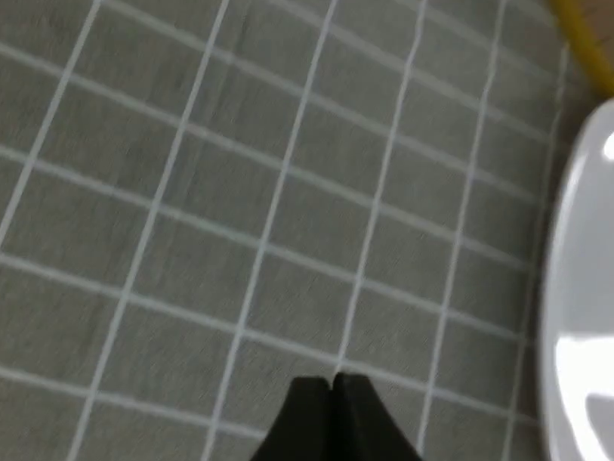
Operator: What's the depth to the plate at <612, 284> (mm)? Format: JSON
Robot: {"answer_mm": 367}
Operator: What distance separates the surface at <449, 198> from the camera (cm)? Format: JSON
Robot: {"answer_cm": 34.2}
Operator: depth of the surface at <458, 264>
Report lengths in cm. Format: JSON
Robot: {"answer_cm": 33.5}
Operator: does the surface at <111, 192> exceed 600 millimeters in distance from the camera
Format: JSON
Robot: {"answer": false}
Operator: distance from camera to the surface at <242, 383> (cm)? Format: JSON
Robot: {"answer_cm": 27.5}
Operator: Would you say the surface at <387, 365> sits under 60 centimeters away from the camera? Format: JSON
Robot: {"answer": true}
